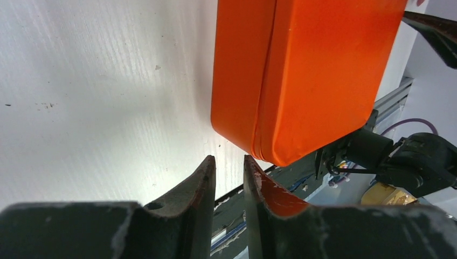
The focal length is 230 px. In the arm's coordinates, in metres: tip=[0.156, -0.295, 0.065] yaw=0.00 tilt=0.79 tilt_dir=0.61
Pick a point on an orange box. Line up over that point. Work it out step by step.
Orange box: pixel (302, 52)
Where the gripper would land: (184, 129)
Error right in the image: about 0.049 m
Error up in the image: about 0.062 m
Image right, in the arm's axes = (cos(yaw), sin(yaw)) = (cos(0.00), sin(0.00)) = (1.000, 0.000)
Image up, in the arm's axes = (-sin(yaw), cos(yaw)) = (0.000, 1.000)
Move = error right * image right + error up * image up = 0.049 * (1.000, 0.000) + 0.062 * (0.000, 1.000) = (0.049, 0.062) m
Target = tip + move = (0.156, -0.295) + (0.049, 0.062) = (0.205, -0.233) m
Distance to move = sqrt(0.049^2 + 0.062^2) = 0.079 m
Lined up to begin with (within 0.02 m)? 0.079 >= 0.02, so no
